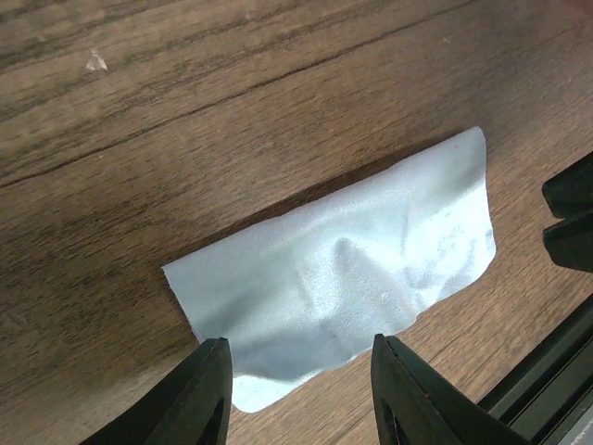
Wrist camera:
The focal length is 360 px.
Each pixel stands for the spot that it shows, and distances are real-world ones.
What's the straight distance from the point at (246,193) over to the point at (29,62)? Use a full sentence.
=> The distance of the point at (246,193) from the point at (29,62) is about 6.9cm.
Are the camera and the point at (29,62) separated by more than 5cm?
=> Yes
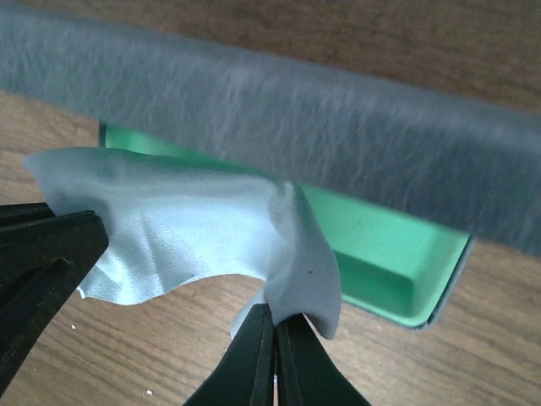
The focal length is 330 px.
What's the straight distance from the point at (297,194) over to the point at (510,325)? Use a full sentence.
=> The distance of the point at (297,194) from the point at (510,325) is about 10.9cm.
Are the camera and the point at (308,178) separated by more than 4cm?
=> Yes
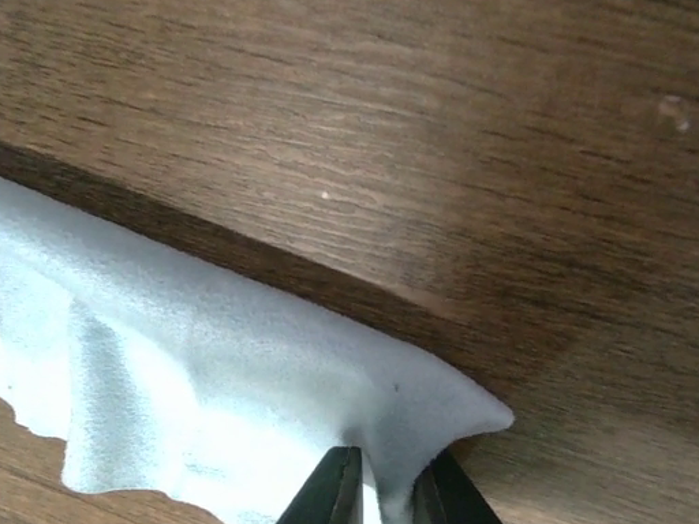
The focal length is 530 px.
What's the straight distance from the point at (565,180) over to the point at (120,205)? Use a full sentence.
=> The distance of the point at (565,180) from the point at (120,205) is about 7.0cm.
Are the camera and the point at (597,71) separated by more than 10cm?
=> No
